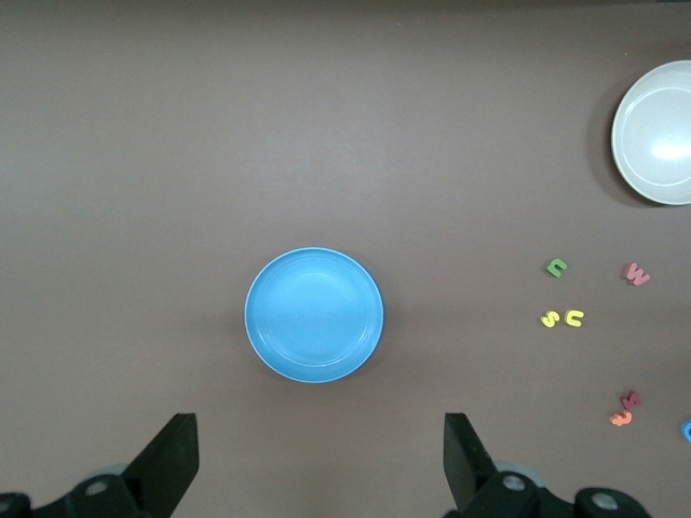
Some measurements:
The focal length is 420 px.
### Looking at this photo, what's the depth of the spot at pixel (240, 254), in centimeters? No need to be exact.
61 centimeters, roughly.

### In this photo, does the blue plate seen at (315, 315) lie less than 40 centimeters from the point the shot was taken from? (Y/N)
N.

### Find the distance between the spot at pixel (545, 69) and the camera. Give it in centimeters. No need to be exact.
Depth: 60 centimeters.

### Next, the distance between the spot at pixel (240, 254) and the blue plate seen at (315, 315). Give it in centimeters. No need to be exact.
~14 centimeters

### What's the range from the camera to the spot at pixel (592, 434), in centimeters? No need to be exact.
65 centimeters from the camera.

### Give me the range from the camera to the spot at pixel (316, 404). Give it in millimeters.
Maybe 637 millimeters.

